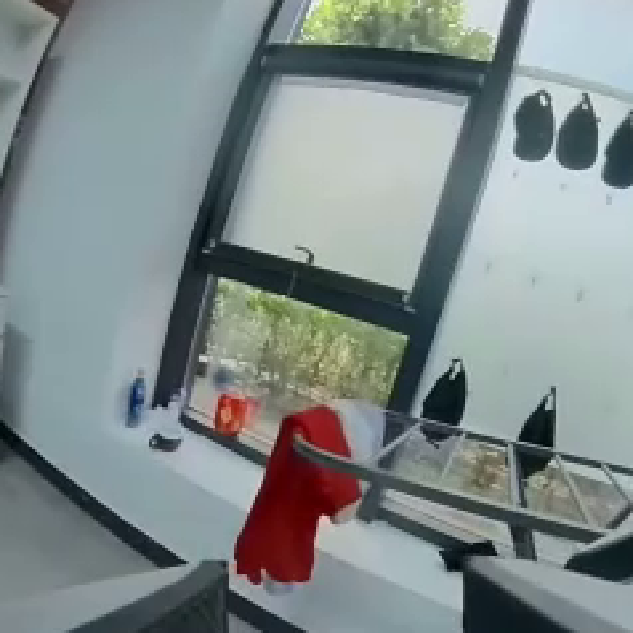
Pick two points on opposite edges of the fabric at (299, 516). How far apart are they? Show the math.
Actual size ≈ 36.8 cm
Opposite edges: (274, 582), (343, 403)
Apparent size = √((343 - 274)² + (582 - 403)²) = 192 px
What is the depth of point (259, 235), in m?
1.441
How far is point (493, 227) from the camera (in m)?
1.212
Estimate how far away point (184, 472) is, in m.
1.206
